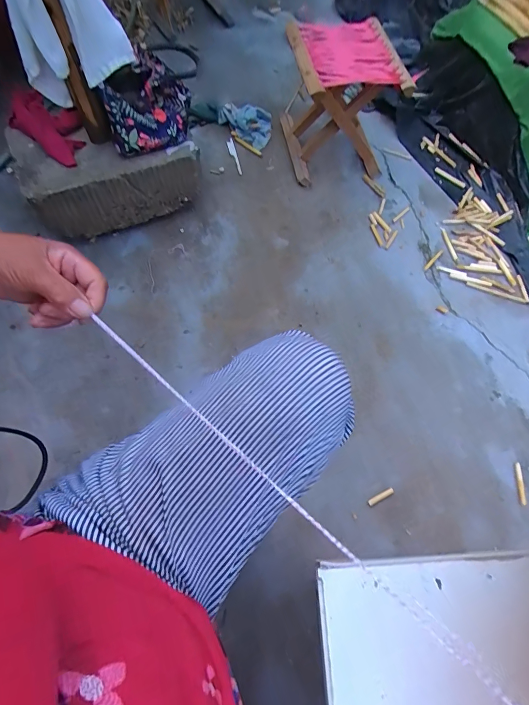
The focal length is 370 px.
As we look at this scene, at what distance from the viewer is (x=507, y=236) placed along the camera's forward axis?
0.978m

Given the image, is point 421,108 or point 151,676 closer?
point 151,676

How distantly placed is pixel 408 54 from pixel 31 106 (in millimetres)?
1274

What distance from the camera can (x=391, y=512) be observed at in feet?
2.224

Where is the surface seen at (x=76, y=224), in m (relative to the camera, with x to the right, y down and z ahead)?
(-0.437, -0.297, 0.856)

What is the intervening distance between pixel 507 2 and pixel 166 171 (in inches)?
44.50

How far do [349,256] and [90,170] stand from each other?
2.059 feet

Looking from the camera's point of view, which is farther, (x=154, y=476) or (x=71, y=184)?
(x=71, y=184)

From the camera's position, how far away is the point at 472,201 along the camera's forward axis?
1028mm

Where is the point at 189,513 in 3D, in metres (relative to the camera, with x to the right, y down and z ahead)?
(-0.077, 0.166, 0.379)

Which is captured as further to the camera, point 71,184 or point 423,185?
point 423,185

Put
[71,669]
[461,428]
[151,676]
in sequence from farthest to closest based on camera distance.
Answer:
1. [461,428]
2. [151,676]
3. [71,669]

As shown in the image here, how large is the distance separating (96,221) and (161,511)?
720 millimetres

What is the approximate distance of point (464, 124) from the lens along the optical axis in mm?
1098

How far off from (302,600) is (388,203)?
95.4 centimetres

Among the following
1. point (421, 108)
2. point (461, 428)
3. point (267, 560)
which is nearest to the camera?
point (267, 560)

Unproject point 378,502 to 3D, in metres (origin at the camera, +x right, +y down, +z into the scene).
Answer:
(0.212, 0.280, 0.685)

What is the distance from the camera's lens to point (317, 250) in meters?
0.909

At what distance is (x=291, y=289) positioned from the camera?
0.872 meters

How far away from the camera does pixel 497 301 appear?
0.899 meters

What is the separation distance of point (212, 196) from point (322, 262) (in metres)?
0.349

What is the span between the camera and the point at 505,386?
2.605 feet

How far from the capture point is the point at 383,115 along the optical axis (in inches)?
45.75
